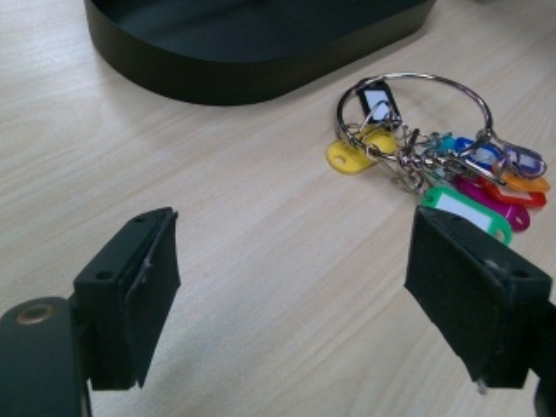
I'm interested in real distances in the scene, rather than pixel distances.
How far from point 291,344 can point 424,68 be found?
229mm

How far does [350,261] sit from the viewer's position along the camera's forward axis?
0.175 meters

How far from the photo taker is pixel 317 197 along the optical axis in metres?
0.191

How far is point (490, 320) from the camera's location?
7.1 centimetres

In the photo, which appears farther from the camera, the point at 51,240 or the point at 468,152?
the point at 468,152

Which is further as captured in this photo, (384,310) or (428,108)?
(428,108)

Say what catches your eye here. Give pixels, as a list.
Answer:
- key ring (436, 148)

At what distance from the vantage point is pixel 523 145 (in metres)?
0.254

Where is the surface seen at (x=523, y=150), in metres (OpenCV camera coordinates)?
(0.136, -0.032, 0.215)

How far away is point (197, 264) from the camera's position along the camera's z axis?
156 mm

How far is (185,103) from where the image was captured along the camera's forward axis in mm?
207

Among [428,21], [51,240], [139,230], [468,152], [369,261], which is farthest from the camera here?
[428,21]

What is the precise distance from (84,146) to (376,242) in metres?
0.148

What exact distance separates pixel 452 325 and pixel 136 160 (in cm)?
15.1

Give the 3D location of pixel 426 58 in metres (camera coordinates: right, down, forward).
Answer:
(0.112, -0.113, 0.289)

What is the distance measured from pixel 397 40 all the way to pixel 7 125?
0.267 metres

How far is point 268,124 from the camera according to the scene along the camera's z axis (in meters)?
0.212

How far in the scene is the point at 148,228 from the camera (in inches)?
3.40
